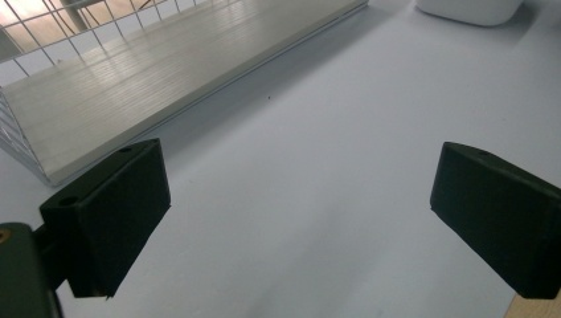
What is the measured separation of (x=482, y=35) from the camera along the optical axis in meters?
0.316

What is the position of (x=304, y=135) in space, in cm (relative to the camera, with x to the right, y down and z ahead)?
(2.0, -1.9, 23.5)

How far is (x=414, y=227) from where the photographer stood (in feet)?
0.592

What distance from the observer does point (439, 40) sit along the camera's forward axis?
12.34 inches

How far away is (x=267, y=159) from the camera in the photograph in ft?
0.724

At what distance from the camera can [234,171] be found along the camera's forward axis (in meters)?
0.215

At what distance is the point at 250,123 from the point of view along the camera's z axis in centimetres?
24.6

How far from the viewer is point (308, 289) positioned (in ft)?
0.525

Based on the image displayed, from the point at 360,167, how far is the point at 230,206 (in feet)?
0.319

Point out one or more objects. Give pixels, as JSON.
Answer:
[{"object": "white container", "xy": [469, 7]}]

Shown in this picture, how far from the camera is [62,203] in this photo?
62mm

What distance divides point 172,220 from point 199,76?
0.466ft

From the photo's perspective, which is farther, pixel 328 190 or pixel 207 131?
pixel 207 131

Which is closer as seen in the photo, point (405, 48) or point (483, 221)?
point (483, 221)

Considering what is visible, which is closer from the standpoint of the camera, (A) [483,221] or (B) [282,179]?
(A) [483,221]

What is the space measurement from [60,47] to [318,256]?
1.219 feet

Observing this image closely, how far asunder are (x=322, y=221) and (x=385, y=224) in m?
0.040

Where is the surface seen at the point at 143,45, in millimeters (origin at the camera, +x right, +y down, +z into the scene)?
(-150, -124, 312)
